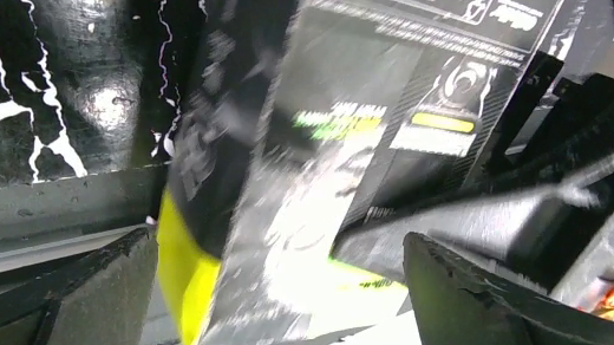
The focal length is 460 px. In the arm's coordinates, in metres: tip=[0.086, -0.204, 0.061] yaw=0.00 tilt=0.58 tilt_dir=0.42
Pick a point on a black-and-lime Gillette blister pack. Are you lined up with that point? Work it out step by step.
Black-and-lime Gillette blister pack: pixel (377, 25)
Where the gripper would land: (277, 235)
Gap right in the image ≈ 0.030 m
Gap up in the image ≈ 0.065 m
Image right, in the arm's axes = (cos(yaw), sin(yaw)) = (cos(0.00), sin(0.00)) = (1.000, 0.000)
Image up, in the arm's axes = (-sin(yaw), cos(yaw)) = (0.000, 1.000)
Move = gap right × image right + gap up × image up = 0.030 × (1.000, 0.000) + 0.065 × (0.000, 1.000) = (0.030, 0.065) m
New position = tip + move = (0.086, -0.204) + (0.030, 0.065) = (0.116, -0.139) m
Length of the move = √(0.030² + 0.065²) = 0.072 m
Lined up (within 0.02 m)? 0.072 ≥ 0.02, so no
